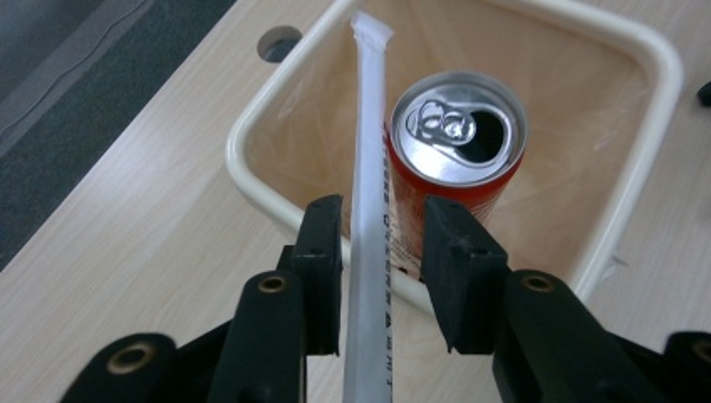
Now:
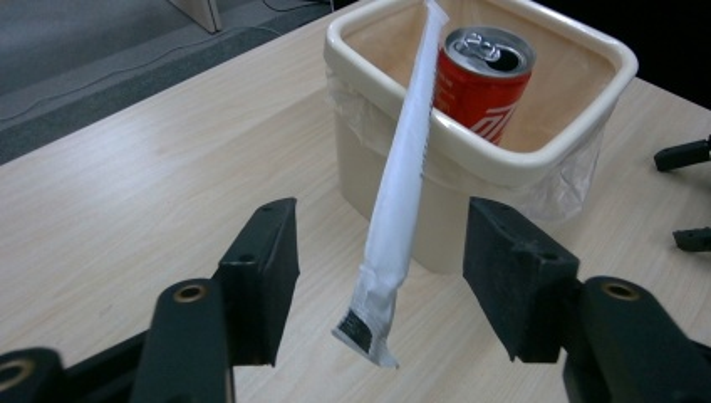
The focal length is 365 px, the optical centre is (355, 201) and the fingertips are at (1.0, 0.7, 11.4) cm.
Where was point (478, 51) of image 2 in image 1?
[442, 132]
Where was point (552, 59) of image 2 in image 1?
[549, 54]
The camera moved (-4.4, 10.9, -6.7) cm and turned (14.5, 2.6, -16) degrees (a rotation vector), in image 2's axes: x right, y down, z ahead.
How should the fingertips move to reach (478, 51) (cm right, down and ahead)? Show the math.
In image 1: (442, 132)
Lens distortion: small
Corrected for the turn = (442, 132) rotated by (-14.5, -2.6, 16) degrees = (427, 248)
Parallax in y = 248 − 51 = 197 px
Pixels from centre = 248 − 201 = 47 px
Depth = (focal length × move down − pixels from centre × move ahead) ÷ parallax = (365 × 10.9 − 47 × (-6.7)) ÷ 197 = (3978.5 − (-314.9)) ÷ 197 = 4293.4 ÷ 197 = 21.8 cm
Right of the camera ≈ 7.4 cm
Down from the camera ≈ -9.1 cm
From the fingertips = (right, down, depth) − fingertips = (7.4, -9.1, 21.8) − (1.0, 0.7, 11.4) = (6.4, -9.8, 10.4) cm
Between the fingers? no
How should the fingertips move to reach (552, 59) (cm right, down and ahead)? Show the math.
In image 1: (549, 54)
Lens distortion: small
Corrected for the turn = (549, 54) rotated by (-14.5, -2.6, 16) degrees = (538, 206)
Parallax in y = 206 − 59 = 147 px
Pixels from centre = 206 − 201 = 5 px
Depth = (focal length × move down − pixels from centre × move ahead) ÷ parallax = (365 × 10.9 − 5 × (-6.7)) ÷ 147 = (3978.5 − (-33.5)) ÷ 147 = 4012 ÷ 147 = 27.3 cm
Right of the camera ≈ 14.9 cm
Down from the camera ≈ -10.7 cm
From the fingertips = (right, down, depth) − fingertips = (14.9, -10.7, 27.3) − (1.0, 0.7, 11.4) = (13.9, -11.4, 15.9) cm
Between the fingers? no
